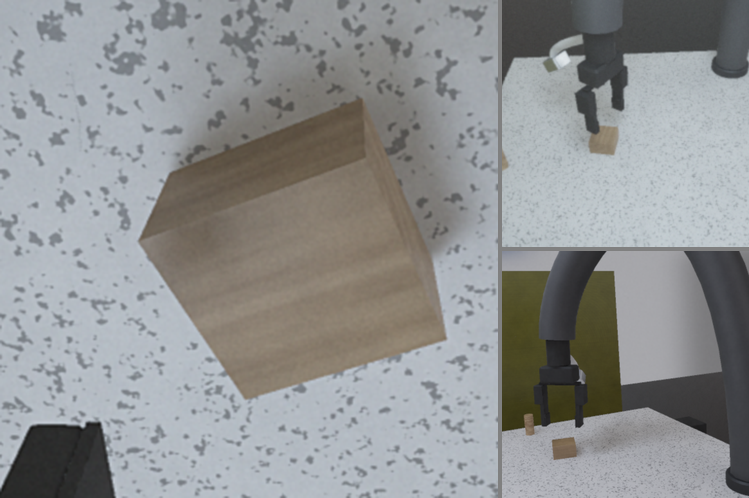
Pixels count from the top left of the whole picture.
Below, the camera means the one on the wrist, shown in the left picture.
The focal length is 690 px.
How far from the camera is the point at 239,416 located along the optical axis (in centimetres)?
21.1

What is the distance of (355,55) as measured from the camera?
14.4 centimetres

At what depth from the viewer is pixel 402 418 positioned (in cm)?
20.4

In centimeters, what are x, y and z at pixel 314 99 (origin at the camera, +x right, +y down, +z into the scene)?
(1.5, -3.3, 15.1)

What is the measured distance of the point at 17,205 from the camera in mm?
177

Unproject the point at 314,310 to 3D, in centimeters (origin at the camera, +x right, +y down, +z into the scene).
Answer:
(1.4, 1.3, 14.7)

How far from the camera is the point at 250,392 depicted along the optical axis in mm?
163

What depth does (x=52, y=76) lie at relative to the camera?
0.511 feet

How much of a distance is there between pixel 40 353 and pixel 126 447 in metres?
0.042

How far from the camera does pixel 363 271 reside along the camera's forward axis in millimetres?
140

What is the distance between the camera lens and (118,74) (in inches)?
6.04
